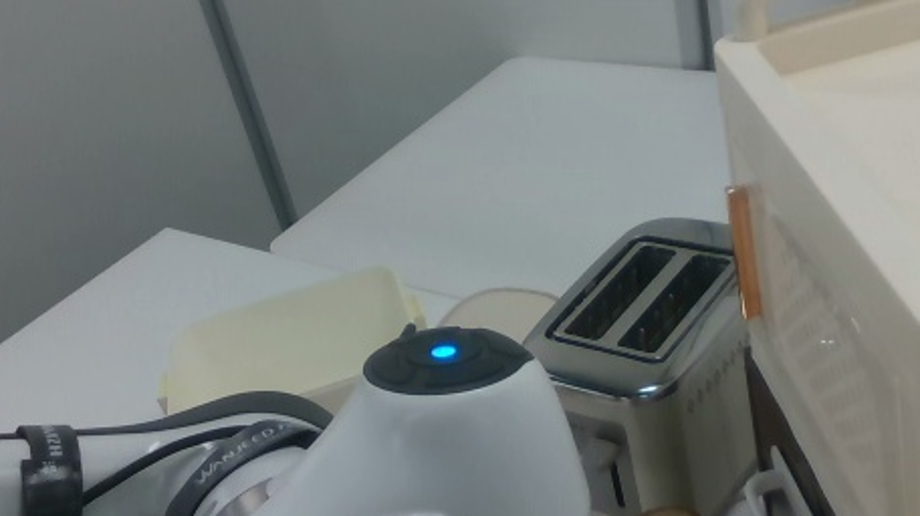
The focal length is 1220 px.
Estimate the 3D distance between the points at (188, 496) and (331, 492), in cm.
8.9
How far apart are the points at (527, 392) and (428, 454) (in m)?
0.048
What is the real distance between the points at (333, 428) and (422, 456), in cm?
4.2
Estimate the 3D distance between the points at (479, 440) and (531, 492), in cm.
3.4
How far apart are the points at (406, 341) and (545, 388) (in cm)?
6.3
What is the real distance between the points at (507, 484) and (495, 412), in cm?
3.1
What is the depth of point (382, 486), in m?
0.480
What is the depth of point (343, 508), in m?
0.478
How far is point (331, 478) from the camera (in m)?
0.483
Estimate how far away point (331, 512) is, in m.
0.477
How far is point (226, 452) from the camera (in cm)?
54.4
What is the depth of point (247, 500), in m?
0.503
